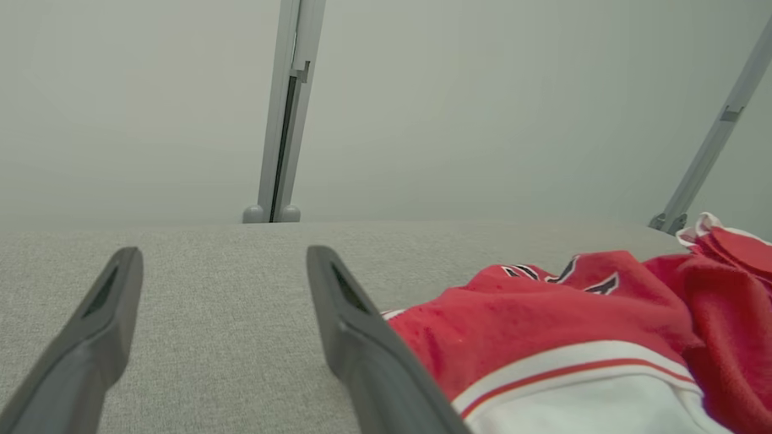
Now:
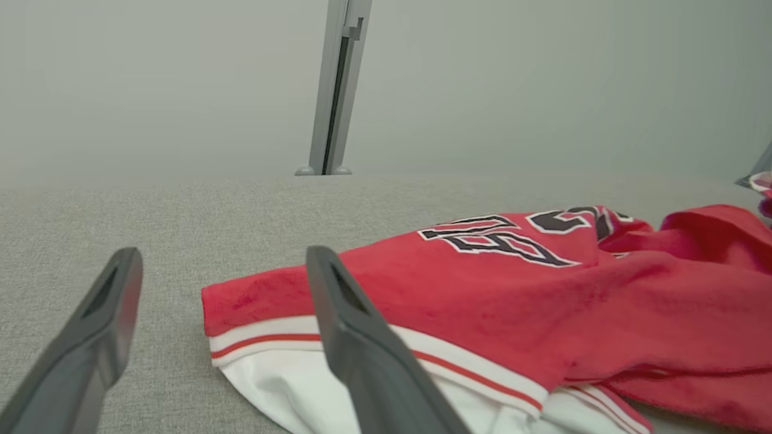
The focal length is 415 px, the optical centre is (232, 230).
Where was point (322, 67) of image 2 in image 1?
[269, 108]
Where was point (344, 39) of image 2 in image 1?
[291, 79]
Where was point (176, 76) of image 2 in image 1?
[118, 113]
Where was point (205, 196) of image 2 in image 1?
[144, 254]
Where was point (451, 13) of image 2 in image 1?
[393, 59]
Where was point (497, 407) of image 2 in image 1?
out of view
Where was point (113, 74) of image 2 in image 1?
[50, 110]
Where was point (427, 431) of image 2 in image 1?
on the gripper
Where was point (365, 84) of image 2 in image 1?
[312, 125]
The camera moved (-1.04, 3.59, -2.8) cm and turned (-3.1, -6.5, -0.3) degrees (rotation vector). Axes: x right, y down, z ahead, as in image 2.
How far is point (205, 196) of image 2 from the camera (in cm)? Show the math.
Same point in image 1: (144, 254)
Lens distortion: small
Corrected for the turn = (144, 254) rotated by (3.1, 6.5, 0.3) degrees = (192, 231)
Shift in y = 231 - 196 = 35 px
Pixels from centre = 231 - 230 = 1 px
Depth = (focal length × move down - pixels from centre × move ahead) / shift = (415 × 3.59 - 1 × (-2.8)) / 35 = (1489.85 - (-2.8)) / 35 = 1492.65 / 35 = 42.6 cm
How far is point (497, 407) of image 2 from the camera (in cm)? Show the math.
Same point in image 1: out of view, so can't triangulate
Depth by eye ≈ 17.6 cm
